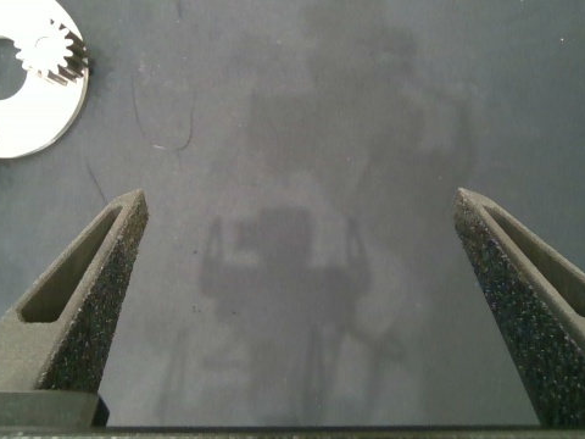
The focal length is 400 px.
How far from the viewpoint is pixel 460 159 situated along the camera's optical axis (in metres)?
0.318

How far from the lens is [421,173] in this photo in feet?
1.038

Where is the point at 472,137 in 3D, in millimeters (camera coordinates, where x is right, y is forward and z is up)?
(139, 318, 64)

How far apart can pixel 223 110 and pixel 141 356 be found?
208 mm

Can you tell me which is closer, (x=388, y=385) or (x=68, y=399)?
(x=68, y=399)

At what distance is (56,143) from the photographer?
30.1 cm

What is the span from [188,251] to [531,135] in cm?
28.3

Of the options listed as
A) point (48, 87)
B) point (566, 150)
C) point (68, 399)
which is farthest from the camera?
point (566, 150)

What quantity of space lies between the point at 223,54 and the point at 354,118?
0.373 feet

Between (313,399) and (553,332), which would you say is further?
(313,399)

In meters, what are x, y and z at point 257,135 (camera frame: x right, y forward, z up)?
(-0.028, 0.309, 0.065)

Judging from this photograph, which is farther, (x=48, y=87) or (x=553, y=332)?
(x=48, y=87)

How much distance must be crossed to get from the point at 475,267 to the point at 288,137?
0.217 meters

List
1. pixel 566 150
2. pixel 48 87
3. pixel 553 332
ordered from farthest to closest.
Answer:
pixel 566 150, pixel 48 87, pixel 553 332

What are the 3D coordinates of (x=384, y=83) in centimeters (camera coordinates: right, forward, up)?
(7.1, 31.3, 10.5)

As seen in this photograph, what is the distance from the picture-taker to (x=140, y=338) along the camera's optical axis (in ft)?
1.015

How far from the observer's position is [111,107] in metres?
0.302

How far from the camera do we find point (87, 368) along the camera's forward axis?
0.267 feet

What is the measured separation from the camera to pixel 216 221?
12.18 inches

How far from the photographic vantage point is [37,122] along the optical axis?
291 millimetres

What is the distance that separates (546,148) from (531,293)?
11.12 inches

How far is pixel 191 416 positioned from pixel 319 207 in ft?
0.647

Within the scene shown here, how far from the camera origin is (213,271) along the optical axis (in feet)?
1.020
